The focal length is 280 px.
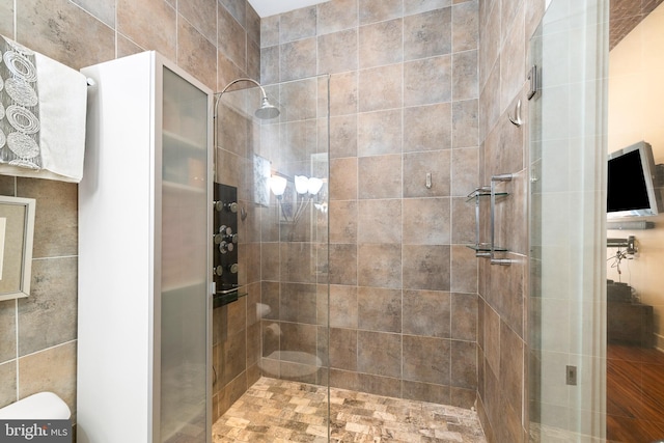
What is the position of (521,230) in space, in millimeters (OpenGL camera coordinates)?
(818, -40, -1193)

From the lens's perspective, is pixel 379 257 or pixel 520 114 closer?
pixel 520 114

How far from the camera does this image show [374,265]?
2266mm

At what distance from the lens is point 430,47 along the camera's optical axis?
2139 millimetres

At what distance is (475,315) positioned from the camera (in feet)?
6.69

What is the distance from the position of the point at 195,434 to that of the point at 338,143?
2.09 metres

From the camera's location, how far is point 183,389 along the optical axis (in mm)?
1184

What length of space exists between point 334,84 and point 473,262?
1.84 metres

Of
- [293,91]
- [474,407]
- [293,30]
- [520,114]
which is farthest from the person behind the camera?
[293,30]

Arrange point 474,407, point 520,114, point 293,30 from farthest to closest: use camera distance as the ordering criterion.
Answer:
1. point 293,30
2. point 474,407
3. point 520,114

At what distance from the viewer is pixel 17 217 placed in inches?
35.8

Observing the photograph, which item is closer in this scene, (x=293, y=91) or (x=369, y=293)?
(x=293, y=91)

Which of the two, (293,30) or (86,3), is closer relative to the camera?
(86,3)

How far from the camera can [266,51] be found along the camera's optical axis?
2.58 meters

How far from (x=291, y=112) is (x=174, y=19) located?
0.89 m

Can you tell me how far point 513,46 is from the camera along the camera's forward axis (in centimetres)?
130

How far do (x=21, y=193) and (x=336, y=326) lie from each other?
2.04 m

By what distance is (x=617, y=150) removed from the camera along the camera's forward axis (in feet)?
2.09

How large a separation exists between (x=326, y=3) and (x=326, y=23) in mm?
164

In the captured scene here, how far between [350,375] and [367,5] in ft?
10.0

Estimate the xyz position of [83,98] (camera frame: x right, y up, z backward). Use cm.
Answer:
(-91, 45, -102)

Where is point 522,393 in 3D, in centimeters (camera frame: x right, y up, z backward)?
(80, -72, -116)

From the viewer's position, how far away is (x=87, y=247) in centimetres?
109
